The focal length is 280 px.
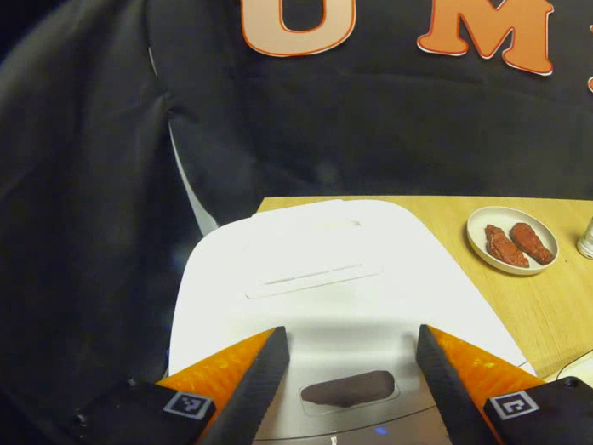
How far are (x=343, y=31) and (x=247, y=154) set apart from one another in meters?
0.47

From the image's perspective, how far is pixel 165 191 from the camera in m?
0.76

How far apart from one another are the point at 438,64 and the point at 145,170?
79.5 centimetres

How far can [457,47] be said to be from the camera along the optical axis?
0.40 metres

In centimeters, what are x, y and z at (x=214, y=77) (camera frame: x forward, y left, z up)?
(62.7, 24.7, 44.5)

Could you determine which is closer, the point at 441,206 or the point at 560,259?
the point at 560,259

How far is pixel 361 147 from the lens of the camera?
65.2 centimetres

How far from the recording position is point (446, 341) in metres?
0.12

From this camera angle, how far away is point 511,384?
0.06m

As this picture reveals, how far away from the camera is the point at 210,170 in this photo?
2.689 ft

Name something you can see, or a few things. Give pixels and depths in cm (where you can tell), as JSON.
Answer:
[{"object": "closed white rice cooker", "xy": [317, 275]}, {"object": "meat plate", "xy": [512, 228], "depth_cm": 43.6}]

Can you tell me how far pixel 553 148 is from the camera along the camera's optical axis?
0.46 m

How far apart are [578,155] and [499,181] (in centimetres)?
29.4

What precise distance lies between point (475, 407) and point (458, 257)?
42.9 centimetres

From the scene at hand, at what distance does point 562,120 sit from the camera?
399 millimetres

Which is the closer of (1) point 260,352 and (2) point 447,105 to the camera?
(1) point 260,352

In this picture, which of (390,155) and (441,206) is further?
(390,155)

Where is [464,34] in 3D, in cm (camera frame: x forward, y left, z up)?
(37.5, -33.6, 48.5)
